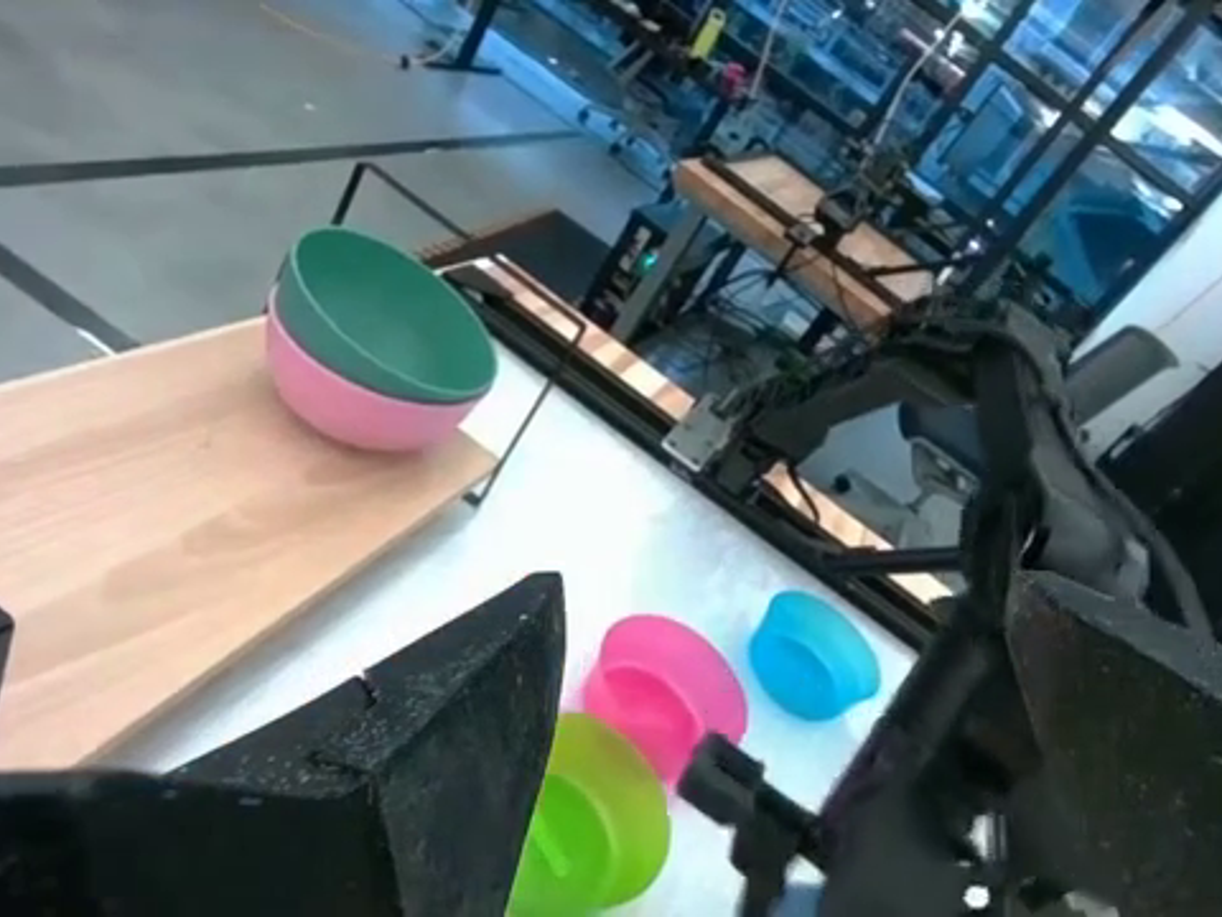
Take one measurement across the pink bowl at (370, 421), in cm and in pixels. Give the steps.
Physical size ≈ 12.2 cm
Edge pixels: (267, 353), (443, 439)
Apparent size = √((443 - 267)² + (439 - 353)²) = 196 px
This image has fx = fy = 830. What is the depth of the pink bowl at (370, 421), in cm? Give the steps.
Depth = focal length × physical size / apparent size = 830 × 12.2 / 196 = 51.7 cm
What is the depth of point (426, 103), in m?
3.72
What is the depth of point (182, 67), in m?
2.69
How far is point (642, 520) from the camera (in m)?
0.79
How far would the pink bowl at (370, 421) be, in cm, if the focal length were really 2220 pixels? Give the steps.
Depth = focal length × physical size / apparent size = 2220 × 12.2 / 196 = 138.2 cm
